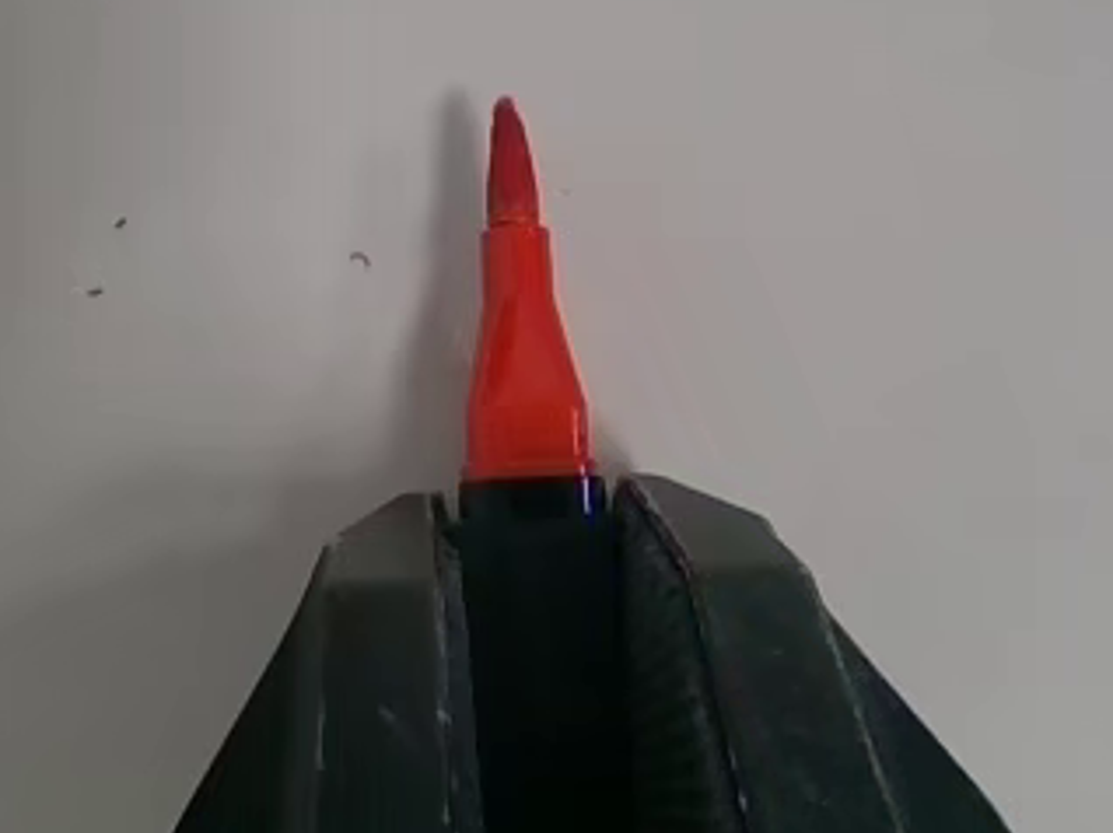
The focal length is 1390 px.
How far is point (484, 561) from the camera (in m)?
0.095
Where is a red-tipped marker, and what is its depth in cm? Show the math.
Pixel: (526, 397)
Opposite edges: (530, 155), (530, 477)
Span in pixels = 477 - 155 = 322 px
Real span ≈ 2.4 cm
Distance = focal length · real span / span in pixels = 1390 · 2.4 / 322 = 10.4 cm
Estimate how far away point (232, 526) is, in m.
0.100
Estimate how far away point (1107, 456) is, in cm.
9.8
